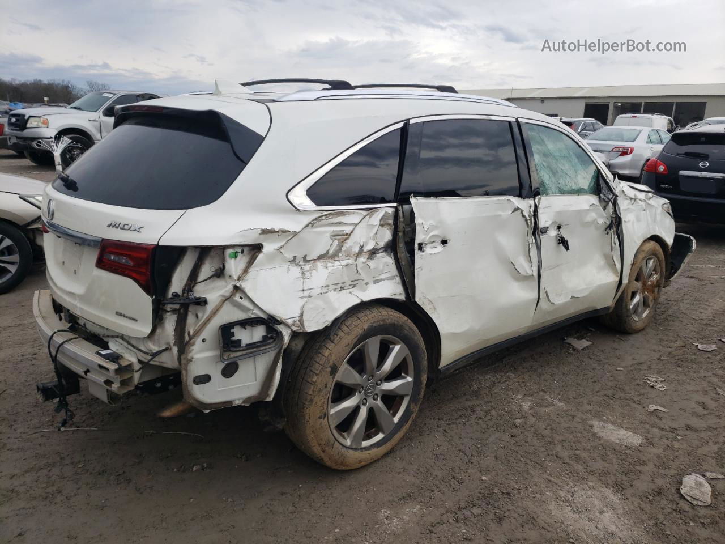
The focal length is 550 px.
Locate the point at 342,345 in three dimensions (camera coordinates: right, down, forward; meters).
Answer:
(-0.09, 0.34, 2.51)

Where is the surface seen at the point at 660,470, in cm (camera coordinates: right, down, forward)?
(156, 104, 287)

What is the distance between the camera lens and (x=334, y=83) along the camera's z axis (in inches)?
129

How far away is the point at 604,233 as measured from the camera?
3.99 metres

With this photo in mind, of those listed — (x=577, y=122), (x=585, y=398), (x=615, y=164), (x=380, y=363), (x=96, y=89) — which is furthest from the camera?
(x=577, y=122)

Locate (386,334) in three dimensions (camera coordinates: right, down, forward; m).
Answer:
(0.12, 0.30, 2.69)

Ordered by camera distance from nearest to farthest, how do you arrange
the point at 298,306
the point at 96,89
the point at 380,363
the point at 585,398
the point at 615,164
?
the point at 298,306
the point at 380,363
the point at 585,398
the point at 615,164
the point at 96,89

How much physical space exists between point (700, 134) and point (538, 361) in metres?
5.71

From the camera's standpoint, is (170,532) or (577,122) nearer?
(170,532)

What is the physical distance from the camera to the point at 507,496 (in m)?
2.65

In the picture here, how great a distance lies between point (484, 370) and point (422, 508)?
1590mm

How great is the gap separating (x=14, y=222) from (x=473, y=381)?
442cm

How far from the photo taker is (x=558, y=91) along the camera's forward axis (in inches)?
1799

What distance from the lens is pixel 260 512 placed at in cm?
252

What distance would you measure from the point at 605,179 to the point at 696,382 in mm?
1580

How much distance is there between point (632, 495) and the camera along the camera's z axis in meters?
2.68

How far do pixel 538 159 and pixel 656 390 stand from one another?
1782mm

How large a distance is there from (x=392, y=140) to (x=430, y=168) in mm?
274

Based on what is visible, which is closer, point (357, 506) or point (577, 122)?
point (357, 506)

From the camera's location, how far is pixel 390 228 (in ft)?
8.96

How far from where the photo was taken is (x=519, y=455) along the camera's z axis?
9.75ft

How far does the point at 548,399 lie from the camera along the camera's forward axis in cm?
361
